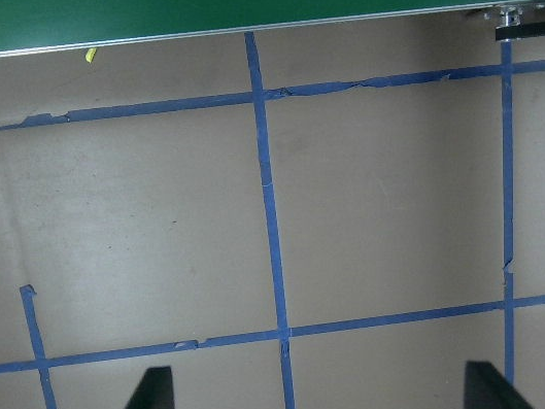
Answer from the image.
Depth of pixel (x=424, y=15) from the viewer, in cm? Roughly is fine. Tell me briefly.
Pixel (x=424, y=15) appears at a camera distance of 44 centimeters.

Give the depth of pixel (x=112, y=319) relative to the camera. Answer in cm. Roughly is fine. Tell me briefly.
In this image, the depth of pixel (x=112, y=319) is roughly 48 centimeters.

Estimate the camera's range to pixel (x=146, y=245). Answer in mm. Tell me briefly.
From the lens, pixel (x=146, y=245) is about 472 millimeters away.

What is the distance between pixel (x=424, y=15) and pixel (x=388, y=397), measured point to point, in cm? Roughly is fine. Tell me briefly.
The segment joining pixel (x=424, y=15) and pixel (x=388, y=397) has a length of 39 centimeters.

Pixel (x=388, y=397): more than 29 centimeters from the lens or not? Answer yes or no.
yes

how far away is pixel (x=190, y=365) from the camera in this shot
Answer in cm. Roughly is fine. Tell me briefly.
The distance from the camera to pixel (x=190, y=365) is 50 centimeters.

